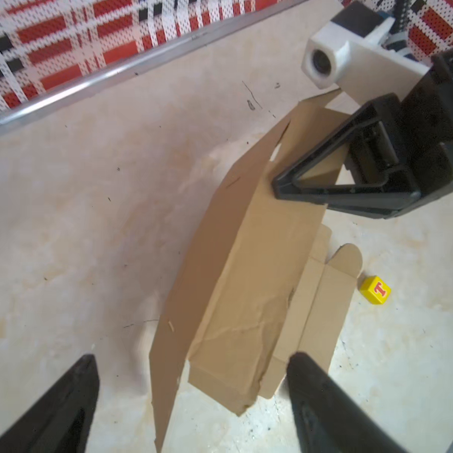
Question: How far forward along the approach axis does the cardboard at x=245, y=257 sit relative to the gripper's fingertips in cm?
Answer: 9.0 centimeters.

Question: Looking down from my wrist, is the yellow cube off to my left? (yes/no)
Answer: No.

Question: At what distance from the camera does the yellow cube appear in cm?
Answer: 38.1 centimeters.

Question: What is the lateral distance, with direction, from the gripper tips to the cardboard at x=245, y=257 in cm?
Answer: 3.8 centimeters to the right.

